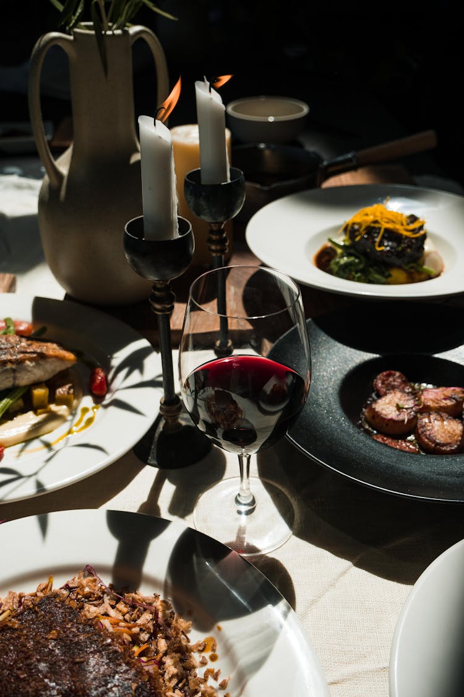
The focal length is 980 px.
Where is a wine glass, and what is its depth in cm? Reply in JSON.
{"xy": [244, 393], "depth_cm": 70.4}
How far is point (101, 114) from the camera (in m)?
0.924
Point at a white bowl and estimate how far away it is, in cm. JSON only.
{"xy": [266, 118], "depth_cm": 130.2}
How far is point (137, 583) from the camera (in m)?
0.709
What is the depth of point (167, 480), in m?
0.806
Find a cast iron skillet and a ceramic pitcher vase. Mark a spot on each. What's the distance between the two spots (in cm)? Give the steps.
Cast iron skillet: pixel (309, 165), depth ≈ 121.0 cm
Ceramic pitcher vase: pixel (93, 165), depth ≈ 93.8 cm
Gap across the image ≈ 23.4 cm
Depth gap = 121.0 - 93.8 = 27.2 cm
Total distance = √(gap across the image² + depth gap²) = √(23.4² + 27.2²) = 35.9 cm
